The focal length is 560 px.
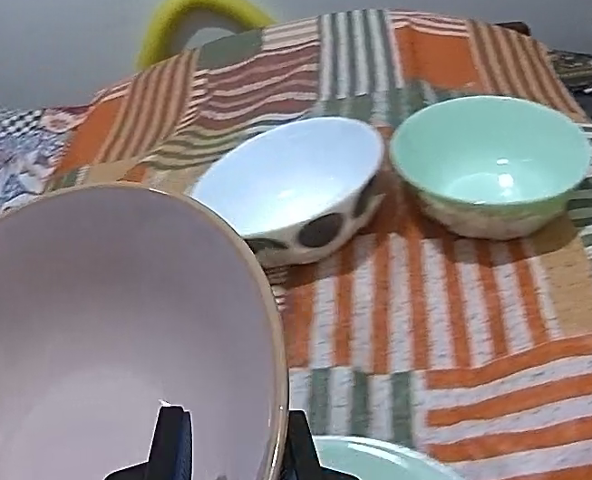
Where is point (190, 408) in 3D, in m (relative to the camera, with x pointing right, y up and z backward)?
(-0.027, -0.044, -0.142)

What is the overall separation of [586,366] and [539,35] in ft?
5.31

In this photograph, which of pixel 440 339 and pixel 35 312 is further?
pixel 440 339

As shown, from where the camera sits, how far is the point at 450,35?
0.75 meters

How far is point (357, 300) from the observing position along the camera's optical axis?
34.8cm

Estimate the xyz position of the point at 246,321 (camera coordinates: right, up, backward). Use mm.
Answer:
(-11, -18, -127)

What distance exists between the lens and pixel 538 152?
1.306 feet

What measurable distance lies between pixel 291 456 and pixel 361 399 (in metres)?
0.21

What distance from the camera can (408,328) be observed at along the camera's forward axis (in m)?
0.33

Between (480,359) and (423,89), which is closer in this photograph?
(480,359)

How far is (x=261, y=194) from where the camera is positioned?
1.448 ft

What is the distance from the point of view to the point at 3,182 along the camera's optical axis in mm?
889

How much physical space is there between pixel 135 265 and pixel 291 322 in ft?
0.64

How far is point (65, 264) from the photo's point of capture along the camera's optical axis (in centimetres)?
16.5

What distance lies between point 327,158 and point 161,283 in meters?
0.30

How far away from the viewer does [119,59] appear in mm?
1573

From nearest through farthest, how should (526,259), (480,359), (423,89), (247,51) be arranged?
(480,359) < (526,259) < (423,89) < (247,51)

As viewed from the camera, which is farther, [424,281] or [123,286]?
[424,281]

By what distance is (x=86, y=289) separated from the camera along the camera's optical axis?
16.4 centimetres

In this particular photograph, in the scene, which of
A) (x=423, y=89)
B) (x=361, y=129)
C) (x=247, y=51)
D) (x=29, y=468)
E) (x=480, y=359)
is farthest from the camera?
(x=247, y=51)

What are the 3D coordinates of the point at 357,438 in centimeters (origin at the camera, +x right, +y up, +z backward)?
(3.2, -9.6, -26.1)

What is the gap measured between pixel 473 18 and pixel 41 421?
1692 mm

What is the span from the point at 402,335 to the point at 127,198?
22.0 centimetres
